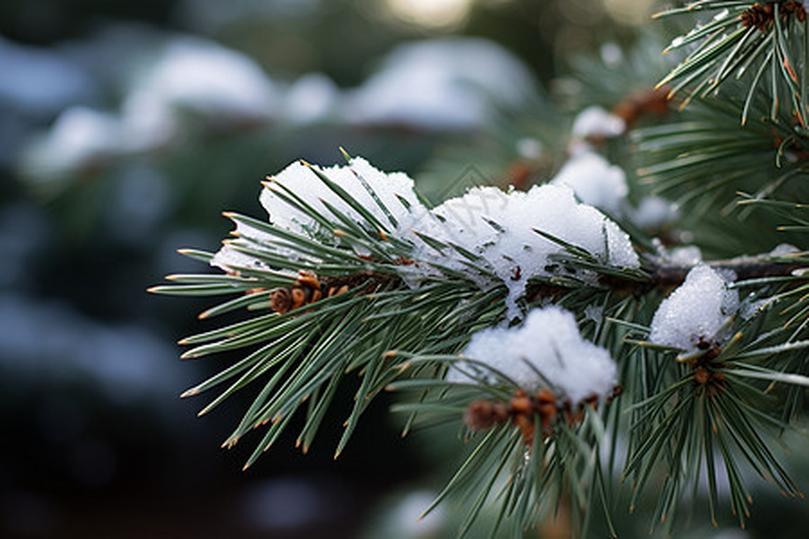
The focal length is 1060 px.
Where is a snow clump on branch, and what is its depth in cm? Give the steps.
Location: (448, 227)
Edge pixels: (261, 202), (635, 252)
Span in the image = sqrt((635 - 261)^2 + (252 - 202)^2) = 377 px
Actual span ≈ 11.5 cm
Depth = focal length * actual span / span in the image = 1060 * 11.5 / 377 = 32.3 cm
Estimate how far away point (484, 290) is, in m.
0.320
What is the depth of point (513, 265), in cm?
31.9
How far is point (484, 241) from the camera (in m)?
0.319
